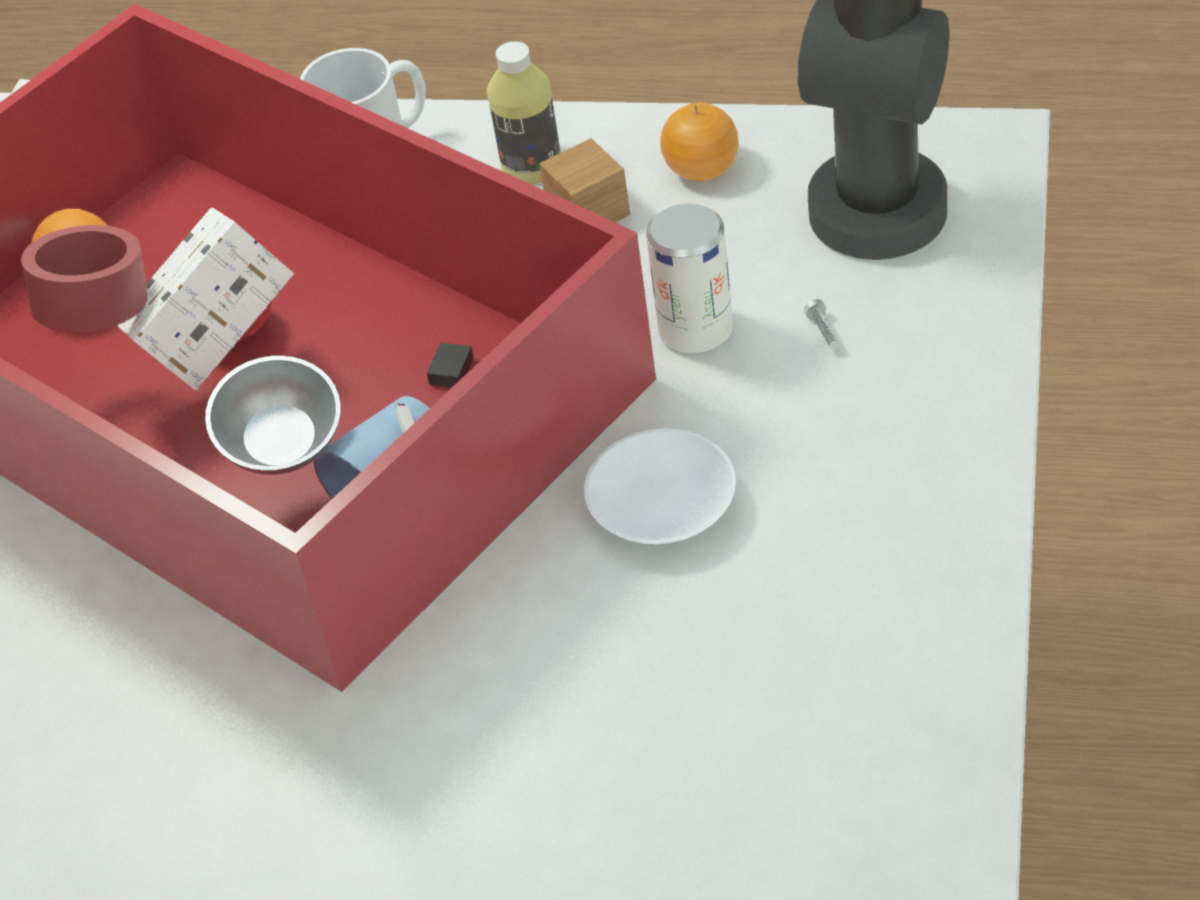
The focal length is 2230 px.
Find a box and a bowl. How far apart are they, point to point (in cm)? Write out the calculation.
Box: pixel (206, 298), depth ≈ 186.6 cm
Bowl: pixel (273, 415), depth ≈ 182.4 cm
Offset in the image plane ≈ 11.7 cm
Depth offset = 186.6 - 182.4 = 4.2 cm
Straight-line distance = √(offset in the image plane² + depth offset²) = √(11.7² + 4.2²) = 12.4 cm
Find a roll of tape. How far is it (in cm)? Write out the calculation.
Pixel: (85, 278)
Opposite edges: (26, 288), (143, 269)
Size in pixels = √((143 - 26)² + (288 - 269)²) = 119 px
True size ≈ 9.6 cm
Depth = focal length × true size / size in pixels = 2230 × 9.6 / 119 = 179.9 cm
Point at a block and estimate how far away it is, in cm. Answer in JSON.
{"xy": [449, 364], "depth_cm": 193.0}
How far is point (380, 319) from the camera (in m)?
2.000
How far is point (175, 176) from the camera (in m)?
2.168
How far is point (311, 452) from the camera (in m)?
1.764
